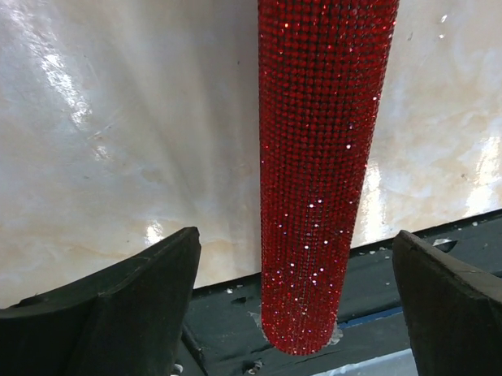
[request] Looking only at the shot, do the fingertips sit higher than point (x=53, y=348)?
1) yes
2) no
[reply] 1
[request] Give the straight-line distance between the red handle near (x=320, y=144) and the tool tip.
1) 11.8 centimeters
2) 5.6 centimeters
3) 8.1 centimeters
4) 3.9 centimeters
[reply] 2
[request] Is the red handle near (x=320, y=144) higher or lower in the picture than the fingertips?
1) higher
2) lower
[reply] 1
